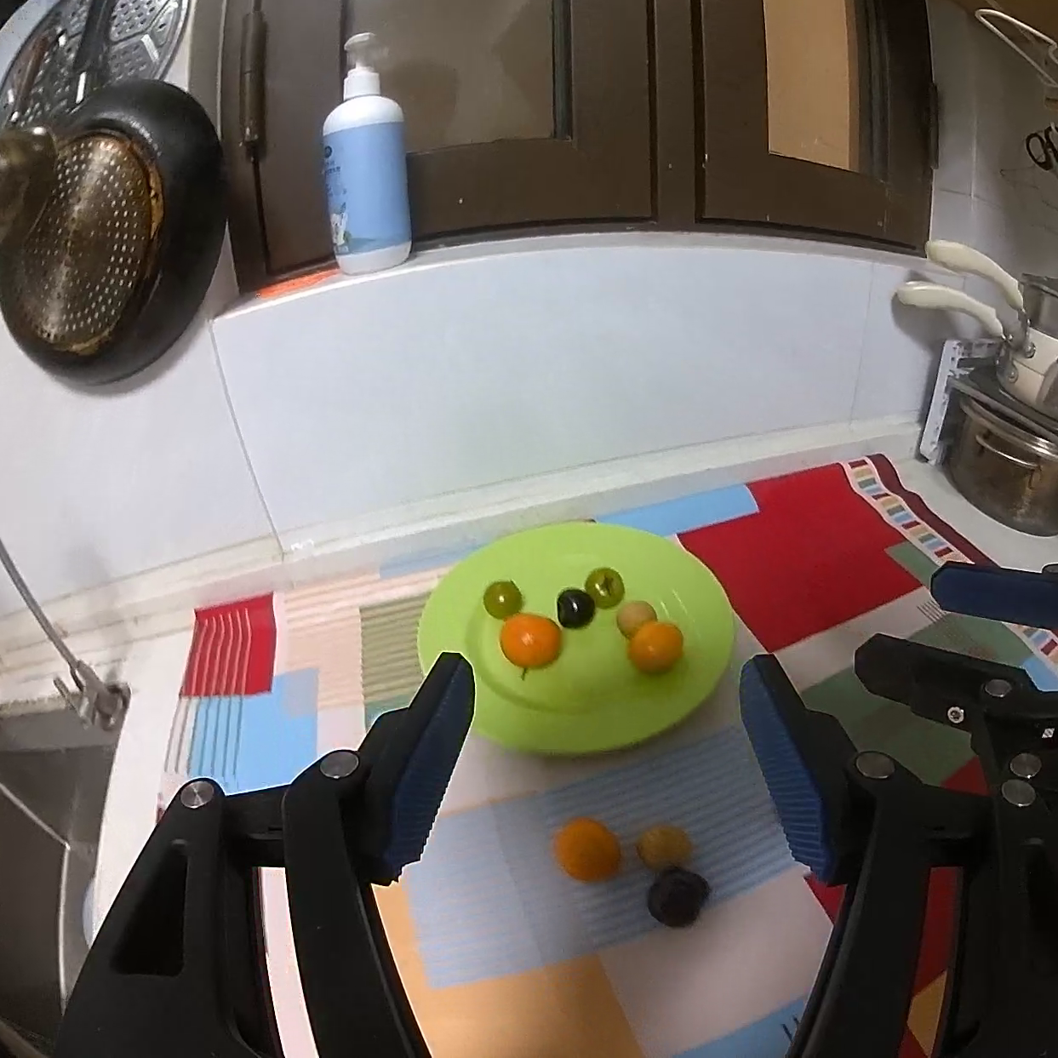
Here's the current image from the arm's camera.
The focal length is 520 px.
[INFO] width of the green plate at pixel (586, 702) (cm): 21.4
[INFO] Distance (the dark fruit at pixel (677, 895), the green plate at pixel (586, 702)) (cm): 13.9
[INFO] lens-to-dark fruit at pixel (677, 895) distance (cm): 19.7
[INFO] the green plate at pixel (586, 702) camera distance (cm): 31.4
